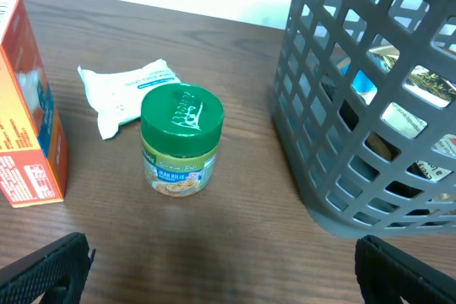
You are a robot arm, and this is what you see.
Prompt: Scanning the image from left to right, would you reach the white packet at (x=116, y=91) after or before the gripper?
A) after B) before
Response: B)

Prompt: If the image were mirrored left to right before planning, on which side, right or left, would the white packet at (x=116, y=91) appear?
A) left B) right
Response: B)

